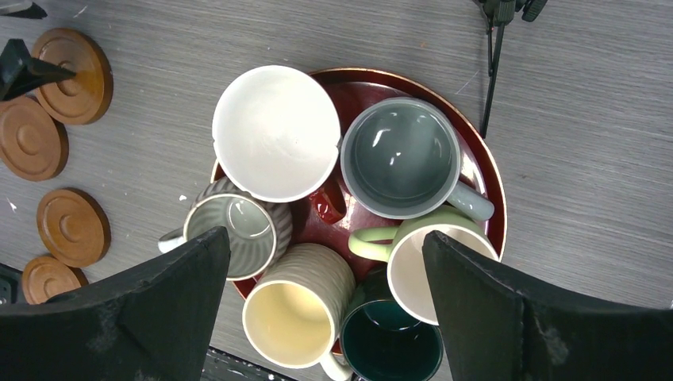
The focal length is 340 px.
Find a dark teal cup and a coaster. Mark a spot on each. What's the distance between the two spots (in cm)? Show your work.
Dark teal cup: at (391, 344), depth ≈ 35.2 cm
Coaster: at (75, 98), depth ≈ 40.6 cm
Gap in the image plane ≈ 45.6 cm
Depth gap = 40.6 - 35.2 = 5.4 cm
Straight-line distance = sqrt(gap in the image plane^2 + depth gap^2) = sqrt(45.6^2 + 5.4^2) = 45.9 cm
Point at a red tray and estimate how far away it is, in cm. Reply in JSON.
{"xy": [358, 86], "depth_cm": 33.1}
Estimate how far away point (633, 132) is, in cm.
29.5
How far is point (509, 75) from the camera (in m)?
0.307
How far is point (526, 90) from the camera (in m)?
0.307
